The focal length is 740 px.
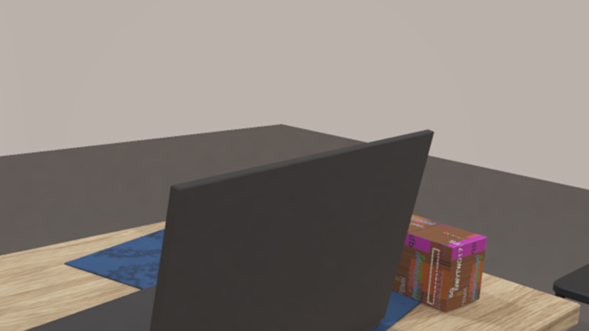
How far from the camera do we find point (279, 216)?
1.892 ft

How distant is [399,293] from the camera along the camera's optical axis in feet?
2.970

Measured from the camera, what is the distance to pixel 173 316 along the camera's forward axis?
20.23 inches

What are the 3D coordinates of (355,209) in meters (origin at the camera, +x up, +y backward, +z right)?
(-0.040, -0.672, 0.055)

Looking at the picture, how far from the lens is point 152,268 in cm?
93.9

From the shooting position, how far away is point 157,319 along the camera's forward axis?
19.86 inches

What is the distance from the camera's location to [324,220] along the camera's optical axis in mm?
633

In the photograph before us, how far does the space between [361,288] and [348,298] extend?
22 millimetres

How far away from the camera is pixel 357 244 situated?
2.293 feet

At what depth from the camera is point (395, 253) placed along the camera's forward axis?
0.776m

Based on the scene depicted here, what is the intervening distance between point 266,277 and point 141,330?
210mm

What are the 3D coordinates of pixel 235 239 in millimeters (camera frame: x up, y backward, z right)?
(-54, -540, -43)

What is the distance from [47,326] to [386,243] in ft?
1.149

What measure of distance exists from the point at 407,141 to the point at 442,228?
23.7cm
